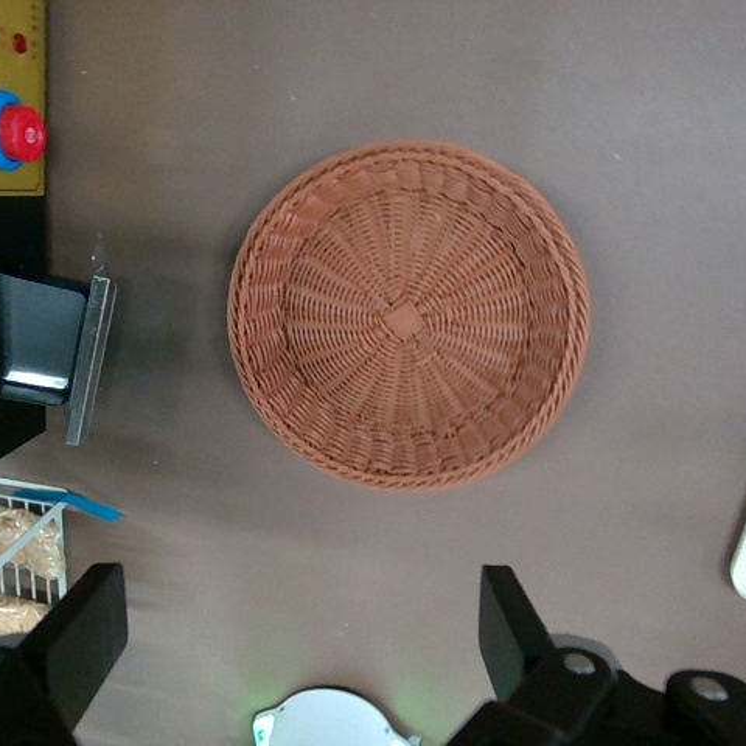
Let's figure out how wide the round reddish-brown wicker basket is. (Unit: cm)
28.9

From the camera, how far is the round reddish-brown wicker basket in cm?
52.7

